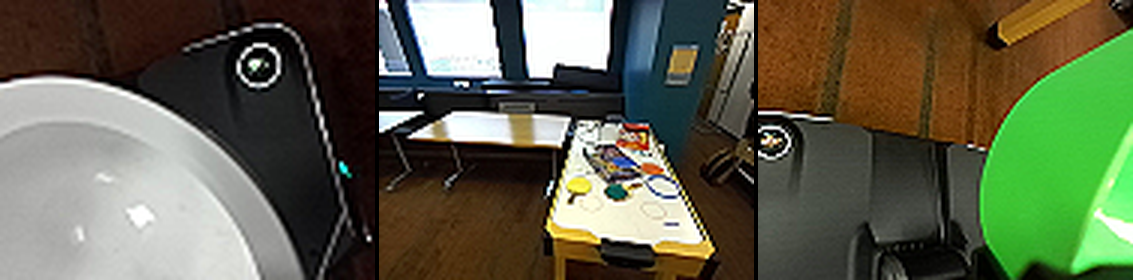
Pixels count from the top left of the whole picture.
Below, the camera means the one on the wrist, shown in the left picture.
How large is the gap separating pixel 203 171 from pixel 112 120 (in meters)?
0.040

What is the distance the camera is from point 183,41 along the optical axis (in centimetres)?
81.9

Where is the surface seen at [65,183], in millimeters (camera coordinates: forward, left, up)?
(165, 54, -20)

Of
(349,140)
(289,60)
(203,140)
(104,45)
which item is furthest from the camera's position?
(104,45)

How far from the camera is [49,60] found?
992 mm

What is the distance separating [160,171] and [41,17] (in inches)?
36.92

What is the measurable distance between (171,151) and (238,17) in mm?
675

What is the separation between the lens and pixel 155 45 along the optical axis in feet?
2.750

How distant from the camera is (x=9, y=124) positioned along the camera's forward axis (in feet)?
0.484

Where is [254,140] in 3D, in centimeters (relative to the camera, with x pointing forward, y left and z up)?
(48.1, -9.2, 0.0)

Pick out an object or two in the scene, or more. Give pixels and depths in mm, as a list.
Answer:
- white bowl (88, 222): 169 mm

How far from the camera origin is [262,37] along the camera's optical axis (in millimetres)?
462

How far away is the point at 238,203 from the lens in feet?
0.420

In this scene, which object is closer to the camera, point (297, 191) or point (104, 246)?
point (104, 246)

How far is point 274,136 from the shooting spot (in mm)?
471

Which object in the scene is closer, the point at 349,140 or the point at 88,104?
the point at 88,104

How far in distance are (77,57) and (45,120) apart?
85.4 cm

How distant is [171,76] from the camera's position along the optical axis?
54.9cm
